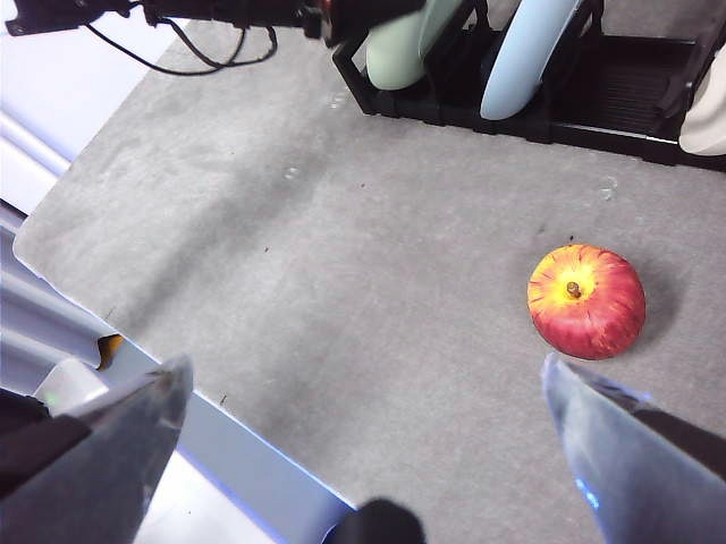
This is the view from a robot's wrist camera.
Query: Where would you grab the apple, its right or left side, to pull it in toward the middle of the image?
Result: Left
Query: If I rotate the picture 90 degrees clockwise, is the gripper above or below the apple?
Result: Above
